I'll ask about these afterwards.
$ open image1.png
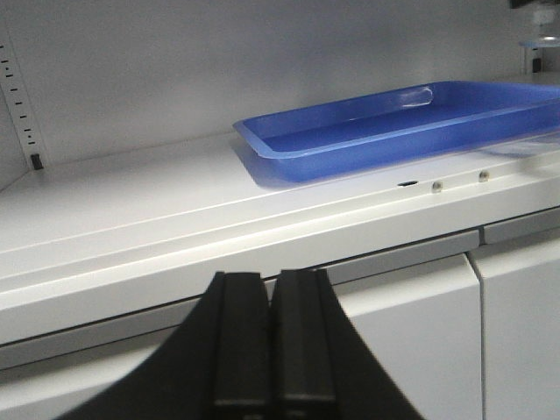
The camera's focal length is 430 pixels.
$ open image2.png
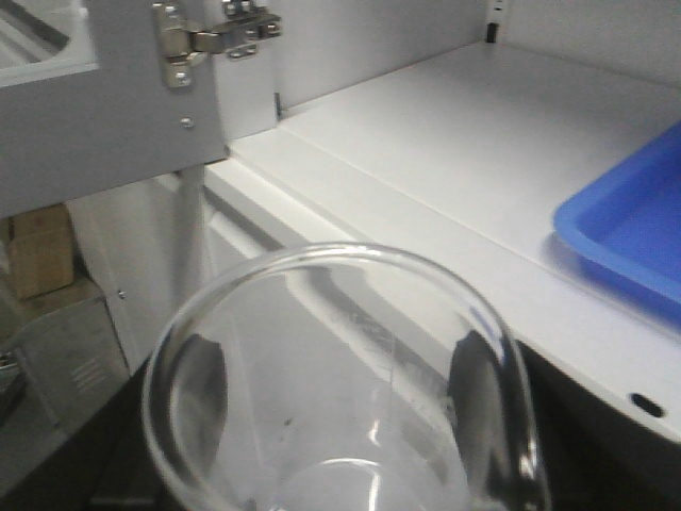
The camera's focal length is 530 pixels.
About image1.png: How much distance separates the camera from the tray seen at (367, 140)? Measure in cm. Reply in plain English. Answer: Roughly 37.0 cm.
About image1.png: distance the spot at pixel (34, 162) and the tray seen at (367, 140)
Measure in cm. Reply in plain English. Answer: About 52.3 cm.
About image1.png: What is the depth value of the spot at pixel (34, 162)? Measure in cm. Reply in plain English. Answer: 64.5 cm, roughly.
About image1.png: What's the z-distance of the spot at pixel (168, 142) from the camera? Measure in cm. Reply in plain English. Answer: 68.8 cm.
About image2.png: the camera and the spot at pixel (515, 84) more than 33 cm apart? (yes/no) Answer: yes
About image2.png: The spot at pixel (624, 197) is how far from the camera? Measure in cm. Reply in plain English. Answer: Depth: 36.9 cm.
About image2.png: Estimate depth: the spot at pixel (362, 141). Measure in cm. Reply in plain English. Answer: 49.6 cm.
